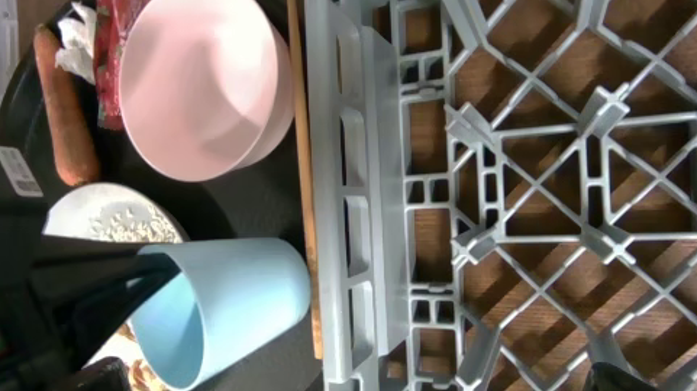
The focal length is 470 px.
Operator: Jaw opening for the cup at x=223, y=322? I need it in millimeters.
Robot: Probably around 67 millimeters.
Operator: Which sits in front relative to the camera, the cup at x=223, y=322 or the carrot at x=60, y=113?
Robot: The cup is nearer the lens.
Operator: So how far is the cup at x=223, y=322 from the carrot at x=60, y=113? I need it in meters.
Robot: About 0.243 meters, straight-line.
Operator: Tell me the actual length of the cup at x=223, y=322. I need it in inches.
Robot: 3.9 inches, roughly.
